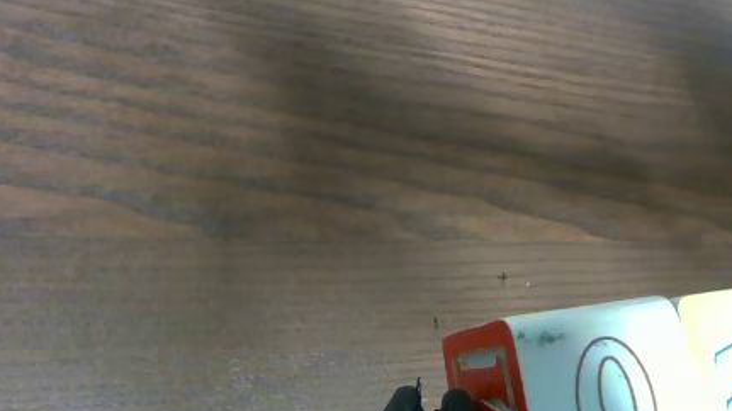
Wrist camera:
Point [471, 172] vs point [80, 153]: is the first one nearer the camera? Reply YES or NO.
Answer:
NO
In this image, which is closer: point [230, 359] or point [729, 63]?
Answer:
point [230, 359]
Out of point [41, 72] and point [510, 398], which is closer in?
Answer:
point [510, 398]
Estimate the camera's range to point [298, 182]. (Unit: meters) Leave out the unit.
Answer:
0.232
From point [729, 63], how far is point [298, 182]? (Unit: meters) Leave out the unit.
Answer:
0.269
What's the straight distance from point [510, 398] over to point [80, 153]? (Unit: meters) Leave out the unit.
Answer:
0.194
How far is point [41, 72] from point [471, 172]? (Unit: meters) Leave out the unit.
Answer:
0.174
